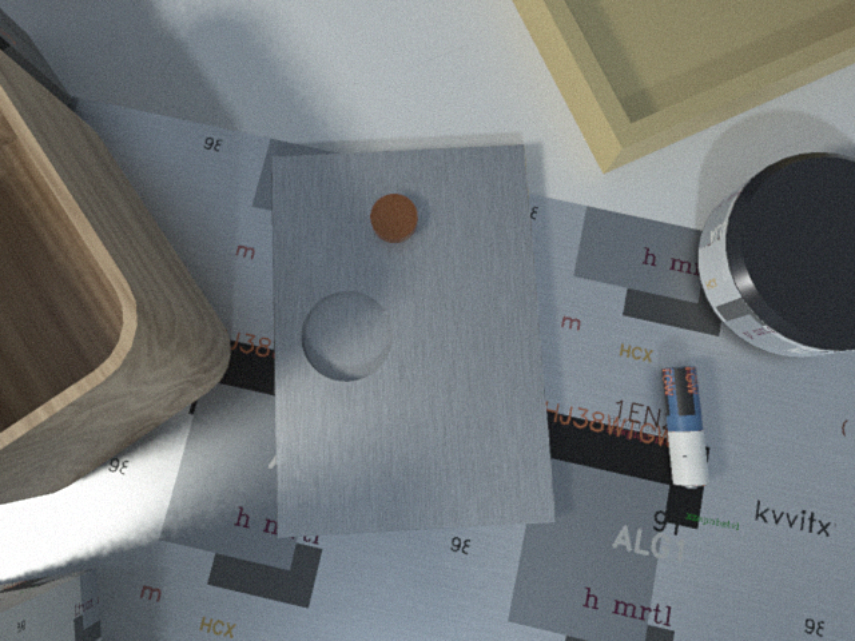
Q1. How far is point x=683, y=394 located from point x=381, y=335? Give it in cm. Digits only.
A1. 13.3

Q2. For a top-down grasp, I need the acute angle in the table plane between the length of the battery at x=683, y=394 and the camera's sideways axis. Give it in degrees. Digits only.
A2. 87

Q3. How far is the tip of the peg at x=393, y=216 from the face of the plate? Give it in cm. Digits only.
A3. 0.6

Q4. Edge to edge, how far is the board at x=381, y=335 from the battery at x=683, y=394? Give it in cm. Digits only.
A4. 5.3

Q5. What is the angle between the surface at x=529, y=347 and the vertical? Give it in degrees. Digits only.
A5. 90

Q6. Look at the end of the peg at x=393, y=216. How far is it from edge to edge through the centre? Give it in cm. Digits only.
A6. 2.1

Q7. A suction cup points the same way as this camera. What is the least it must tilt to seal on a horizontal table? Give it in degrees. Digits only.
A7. 9

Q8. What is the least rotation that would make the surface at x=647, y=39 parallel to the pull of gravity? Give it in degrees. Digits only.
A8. 90

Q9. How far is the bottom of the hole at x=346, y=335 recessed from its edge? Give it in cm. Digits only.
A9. 0.7

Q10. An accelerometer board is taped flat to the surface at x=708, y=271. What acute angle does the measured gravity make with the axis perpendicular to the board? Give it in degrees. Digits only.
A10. 90

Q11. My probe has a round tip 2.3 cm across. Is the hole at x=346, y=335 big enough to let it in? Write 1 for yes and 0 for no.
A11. 1

